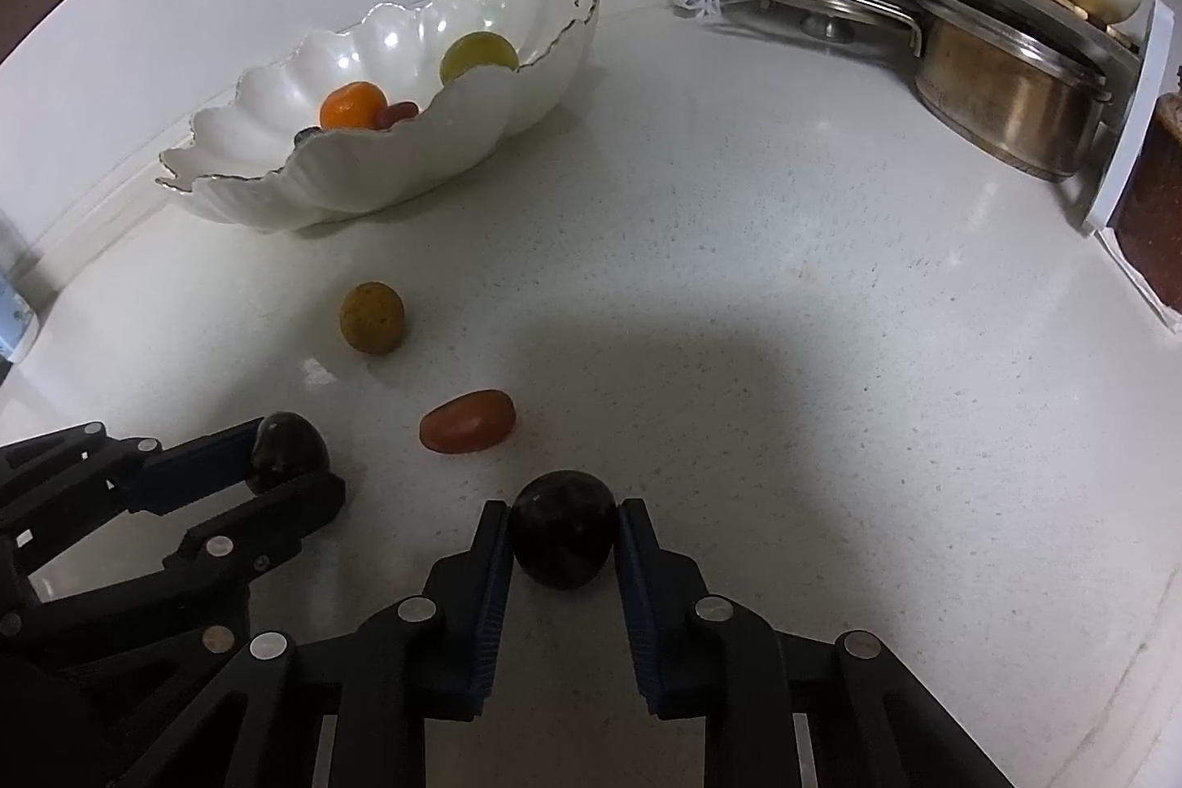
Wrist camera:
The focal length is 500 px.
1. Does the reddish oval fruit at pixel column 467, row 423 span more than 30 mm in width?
no
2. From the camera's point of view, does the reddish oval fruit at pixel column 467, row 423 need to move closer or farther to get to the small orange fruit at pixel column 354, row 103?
farther
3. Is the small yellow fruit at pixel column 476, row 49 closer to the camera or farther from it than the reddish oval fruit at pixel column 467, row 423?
farther
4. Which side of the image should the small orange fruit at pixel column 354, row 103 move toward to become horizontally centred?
right
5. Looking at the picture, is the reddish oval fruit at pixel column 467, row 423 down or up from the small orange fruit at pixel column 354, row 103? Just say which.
down
